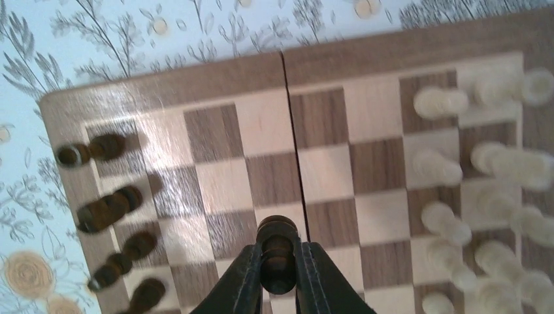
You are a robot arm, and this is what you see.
1. Hey, how wide's the dark pawn seen at (102, 212)?
0.014 m
2. Report the longest visible dimension of the dark pawn seen at (102, 212).
(A) 0.069 m
(B) 0.037 m
B
3. need distance the dark pawn seen at (102, 212) to the board seen at (257, 145)
(A) 0.180 m
(B) 0.385 m
(C) 0.823 m
(D) 0.084 m
D
